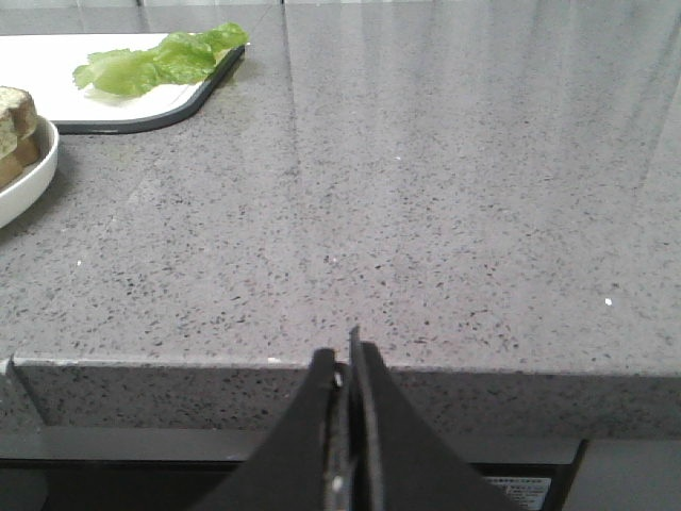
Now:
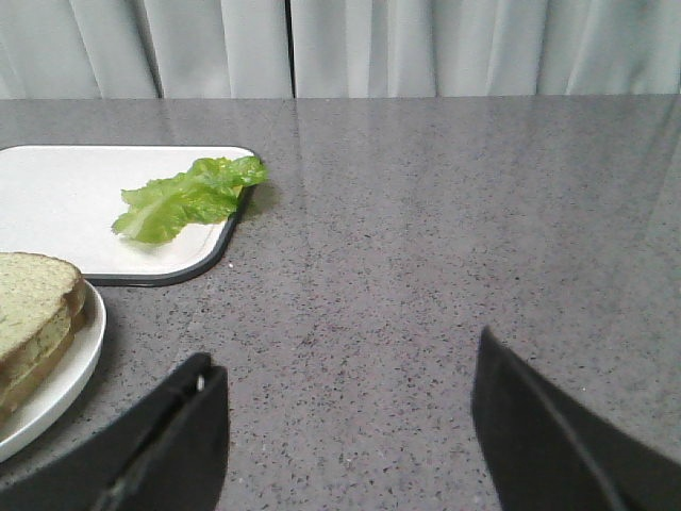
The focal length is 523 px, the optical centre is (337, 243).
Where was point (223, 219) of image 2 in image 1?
[200, 80]
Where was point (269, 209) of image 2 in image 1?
[252, 78]
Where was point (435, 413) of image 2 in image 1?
[436, 223]
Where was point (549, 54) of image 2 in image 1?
out of view
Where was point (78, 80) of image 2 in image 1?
out of view
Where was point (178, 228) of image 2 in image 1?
[148, 86]
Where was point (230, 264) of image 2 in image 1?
[205, 117]
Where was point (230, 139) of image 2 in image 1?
hidden
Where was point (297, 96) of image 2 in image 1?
[285, 2]
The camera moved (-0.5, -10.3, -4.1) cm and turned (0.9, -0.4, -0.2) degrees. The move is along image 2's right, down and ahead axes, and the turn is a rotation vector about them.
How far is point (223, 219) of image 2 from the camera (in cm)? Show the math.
In image 1: (200, 80)
Lens distortion: small
Corrected for the turn = (200, 80) rotated by (-0.9, 0.4, 0.2) degrees = (205, 89)
Shift in y = 89 − 219 = -130 px
Pixels from centre = 89 − 243 = -154 px
Depth = (focal length × move down − pixels from centre × move ahead) ÷ shift = (523 × (-10.3) − (-154) × (-4.1)) ÷ (-130) = (-5386.9 − 631.4) ÷ (-130) = -6018.3 ÷ (-130) = 46.3 cm
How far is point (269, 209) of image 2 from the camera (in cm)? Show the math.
In image 1: (252, 78)
Lens distortion: small
Corrected for the turn = (252, 78) rotated by (-0.9, 0.4, 0.2) degrees = (257, 87)
Shift in y = 87 − 209 = -122 px
Pixels from centre = 87 − 243 = -156 px
Depth = (focal length × move down − pixels from centre × move ahead) ÷ shift = (523 × (-10.3) − (-156) × (-4.1)) ÷ (-122) = (-5386.9 − 639.6) ÷ (-122) = -6026.5 ÷ (-122) = 49.4 cm
